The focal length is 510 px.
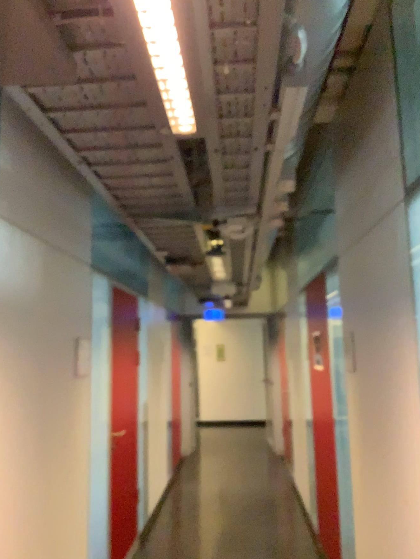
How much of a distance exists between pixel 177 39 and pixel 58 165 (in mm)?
1694

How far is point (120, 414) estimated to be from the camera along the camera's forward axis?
12.4 ft

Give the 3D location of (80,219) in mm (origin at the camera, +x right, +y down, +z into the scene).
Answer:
(-743, -341, 2928)

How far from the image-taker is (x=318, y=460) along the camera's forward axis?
3853 mm

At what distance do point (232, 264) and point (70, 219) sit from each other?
1.63 meters

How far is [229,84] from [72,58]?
16.8 inches

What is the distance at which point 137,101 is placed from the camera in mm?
1434

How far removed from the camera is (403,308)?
1856 mm

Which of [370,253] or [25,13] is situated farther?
[370,253]

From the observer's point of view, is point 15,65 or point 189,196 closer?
point 15,65

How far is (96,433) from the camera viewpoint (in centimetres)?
322

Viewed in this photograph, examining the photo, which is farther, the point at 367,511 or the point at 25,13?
the point at 367,511

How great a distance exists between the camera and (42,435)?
2.29 meters

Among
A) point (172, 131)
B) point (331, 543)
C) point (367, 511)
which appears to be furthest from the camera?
point (331, 543)

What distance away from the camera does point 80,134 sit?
167cm

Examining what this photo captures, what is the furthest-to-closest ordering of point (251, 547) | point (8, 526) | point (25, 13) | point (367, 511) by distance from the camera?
point (251, 547), point (367, 511), point (8, 526), point (25, 13)

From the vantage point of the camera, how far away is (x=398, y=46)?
6.35ft

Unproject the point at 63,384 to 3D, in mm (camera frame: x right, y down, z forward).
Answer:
(-741, 527, 2604)

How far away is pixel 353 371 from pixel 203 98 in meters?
1.80

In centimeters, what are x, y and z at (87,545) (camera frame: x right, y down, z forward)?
(-71, 153, 298)

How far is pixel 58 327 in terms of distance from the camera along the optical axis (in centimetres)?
255

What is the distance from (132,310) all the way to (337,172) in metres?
2.13

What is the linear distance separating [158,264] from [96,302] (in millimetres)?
917
